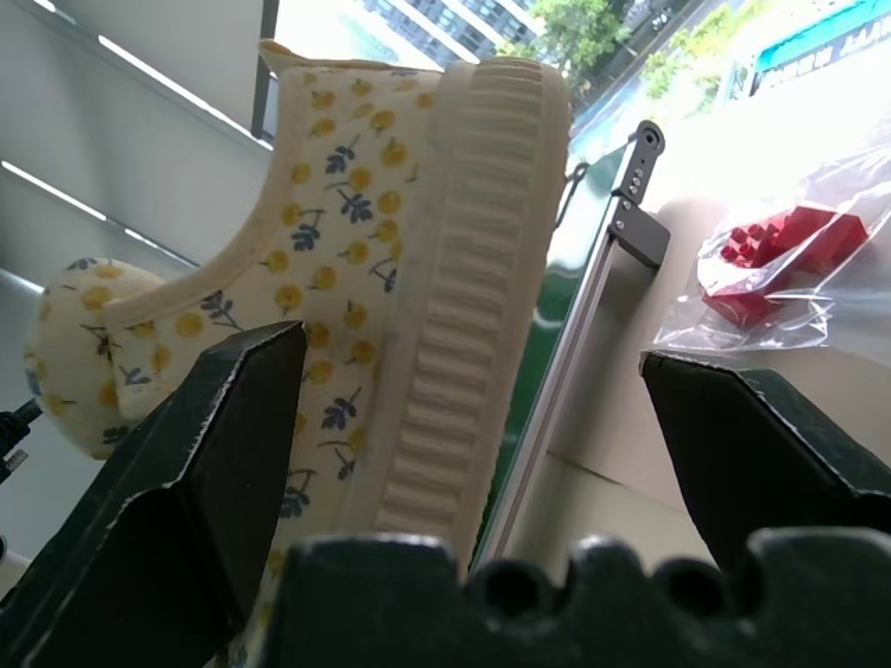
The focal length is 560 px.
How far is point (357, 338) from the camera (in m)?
0.113
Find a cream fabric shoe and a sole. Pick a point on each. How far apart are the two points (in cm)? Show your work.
Cream fabric shoe: pixel (394, 235), depth ~ 11.4 cm
Sole: pixel (490, 184), depth ~ 10.4 cm
Offset in the image plane ~ 2.0 cm
Depth offset = 11.4 - 10.4 = 1.0 cm
Total distance = sqrt(offset in the image plane**2 + depth offset**2) = sqrt(2.0**2 + 1.0**2) = 2.2 cm
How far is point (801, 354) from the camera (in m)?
0.335
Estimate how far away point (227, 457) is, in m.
0.065
